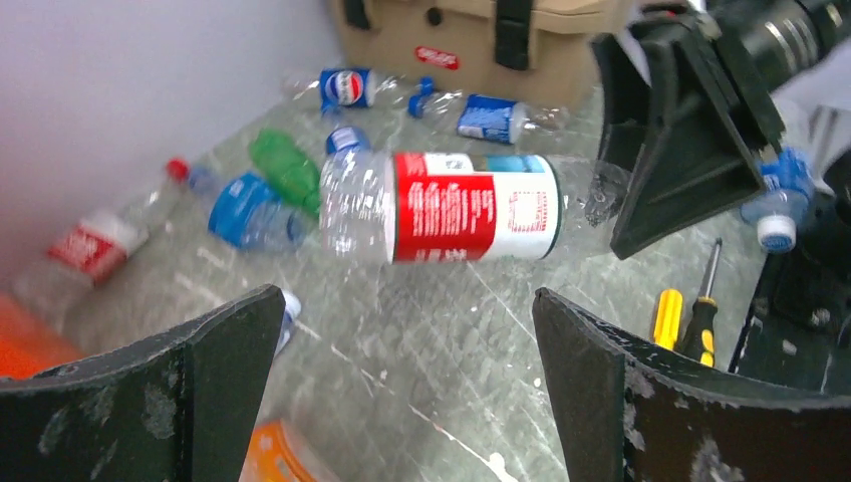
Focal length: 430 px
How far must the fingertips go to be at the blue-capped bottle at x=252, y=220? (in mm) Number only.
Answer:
399
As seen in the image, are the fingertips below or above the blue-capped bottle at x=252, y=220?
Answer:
below
